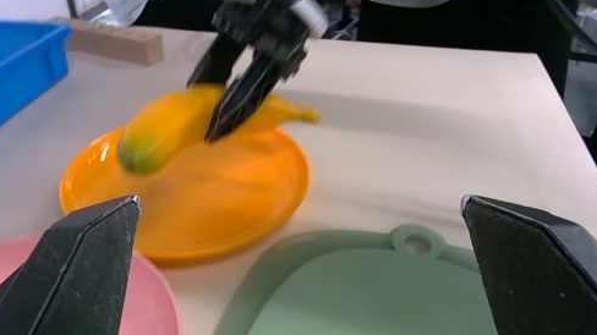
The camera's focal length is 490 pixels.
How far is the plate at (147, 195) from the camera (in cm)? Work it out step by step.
True size: about 18.7 cm
Edge pixels: (60, 195), (302, 197)
Size in the image = sqrt((302 - 60)^2 + (197 - 195)^2) = 242 px
Depth = focal length * true size / size in the image = 490 * 18.7 / 242 = 37.9 cm
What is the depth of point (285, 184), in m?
0.40
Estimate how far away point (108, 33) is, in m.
0.67
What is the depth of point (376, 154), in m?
0.44
